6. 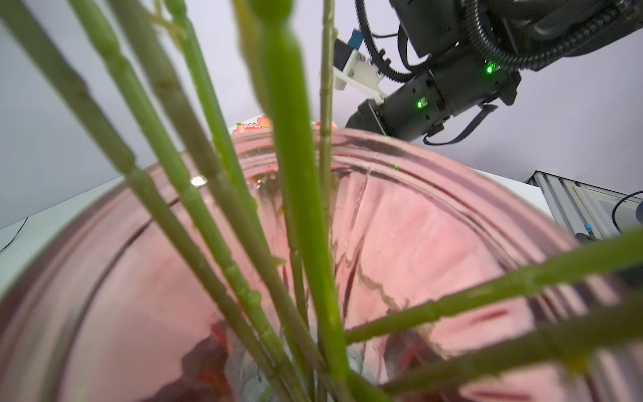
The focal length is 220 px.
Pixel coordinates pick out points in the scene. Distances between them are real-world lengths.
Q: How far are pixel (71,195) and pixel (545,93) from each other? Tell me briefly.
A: Straight-line distance, pixel (71,195) to pixel (545,93): 90.3 centimeters.
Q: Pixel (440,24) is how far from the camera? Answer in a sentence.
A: Pixel (440,24) has a depth from the camera of 20.5 centimeters.
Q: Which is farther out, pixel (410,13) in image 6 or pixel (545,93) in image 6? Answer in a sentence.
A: Of the two, pixel (410,13) in image 6 and pixel (545,93) in image 6, the farther is pixel (545,93) in image 6.
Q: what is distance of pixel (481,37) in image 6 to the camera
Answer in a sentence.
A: From where the picture was taken, pixel (481,37) in image 6 is about 19.7 centimeters away.
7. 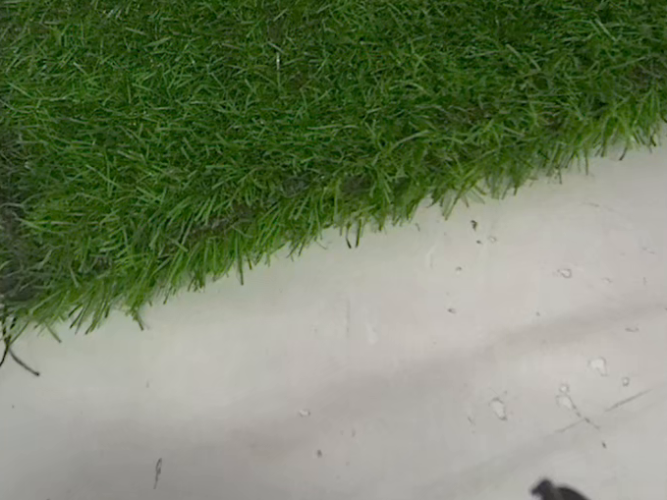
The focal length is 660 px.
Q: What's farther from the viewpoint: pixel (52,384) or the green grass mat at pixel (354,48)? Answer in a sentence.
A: Out of pixel (52,384) and the green grass mat at pixel (354,48), the one further from the camera is the green grass mat at pixel (354,48).
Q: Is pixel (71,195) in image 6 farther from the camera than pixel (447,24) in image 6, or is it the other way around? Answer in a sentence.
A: When pixel (71,195) in image 6 and pixel (447,24) in image 6 are compared by camera distance, the farther is pixel (71,195) in image 6.
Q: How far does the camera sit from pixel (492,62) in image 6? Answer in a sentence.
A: From the look of it, pixel (492,62) in image 6 is 20.4 centimeters from the camera.
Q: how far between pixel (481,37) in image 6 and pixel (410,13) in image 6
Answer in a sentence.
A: In the real scene, pixel (481,37) in image 6 and pixel (410,13) in image 6 are separated by 6.5 centimeters, point to point.
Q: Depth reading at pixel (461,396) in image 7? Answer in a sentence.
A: Pixel (461,396) in image 7 lies at roughly 20.7 centimeters from the camera.
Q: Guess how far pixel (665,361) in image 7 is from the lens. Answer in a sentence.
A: From the look of it, pixel (665,361) in image 7 is 21.8 centimeters from the camera.
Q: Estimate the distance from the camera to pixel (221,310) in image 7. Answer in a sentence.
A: The scene depth at pixel (221,310) in image 7 is 21.8 centimeters.
